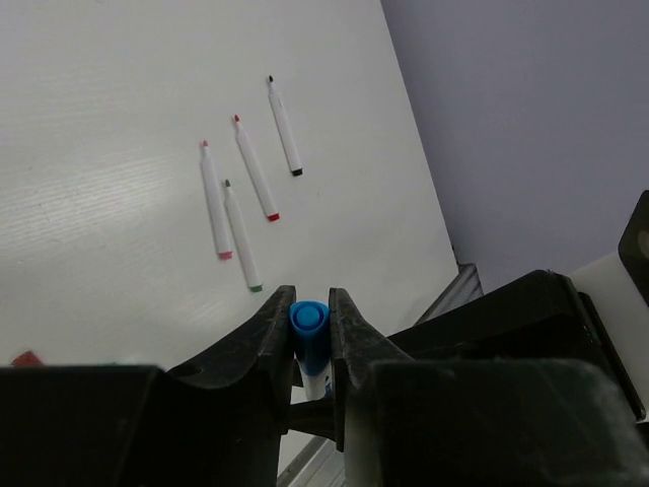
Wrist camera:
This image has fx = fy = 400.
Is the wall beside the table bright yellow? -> No, the wall beside the table is a plain grey.
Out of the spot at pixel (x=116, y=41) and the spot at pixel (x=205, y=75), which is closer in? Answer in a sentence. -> In this photo, of the spot at pixel (x=116, y=41) and the spot at pixel (x=205, y=75), the one closer to the camera is the spot at pixel (x=116, y=41).
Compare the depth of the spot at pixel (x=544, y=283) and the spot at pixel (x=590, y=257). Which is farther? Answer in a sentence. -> Between the spot at pixel (x=544, y=283) and the spot at pixel (x=590, y=257), the object deeper in the scene is the spot at pixel (x=590, y=257).
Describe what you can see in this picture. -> A black gripper holds a blue-ended object above a white table where several white markers with coloured tips are lying.
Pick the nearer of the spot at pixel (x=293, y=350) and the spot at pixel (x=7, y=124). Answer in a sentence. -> Looking at the spot at pixel (x=293, y=350) and the spot at pixel (x=7, y=124), what sits nearer the lens is the spot at pixel (x=293, y=350).
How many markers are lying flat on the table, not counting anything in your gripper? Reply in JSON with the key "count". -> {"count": 4}
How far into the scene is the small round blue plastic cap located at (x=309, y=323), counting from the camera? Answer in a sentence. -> The depth of the small round blue plastic cap located at (x=309, y=323) is 11.6 cm.
